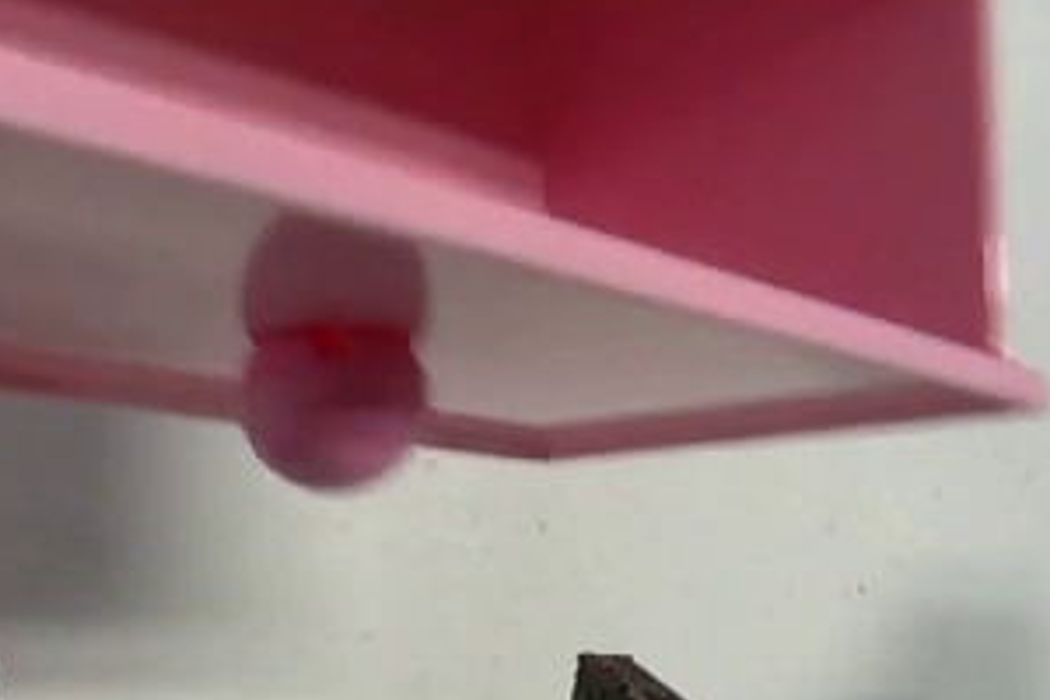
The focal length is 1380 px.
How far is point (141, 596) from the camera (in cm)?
26.2
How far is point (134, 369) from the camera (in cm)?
16.1
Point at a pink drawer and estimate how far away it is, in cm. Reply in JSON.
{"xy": [117, 40], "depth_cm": 17.5}
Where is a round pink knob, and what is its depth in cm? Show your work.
Pixel: (334, 390)
Edge pixels: (246, 406), (425, 406)
Span in pixels = 425 - 246 = 179 px
Physical span ≈ 1.8 cm
Depth = focal length * physical span / span in pixels = 1380 * 1.8 / 179 = 13.9 cm
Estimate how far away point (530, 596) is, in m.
0.336
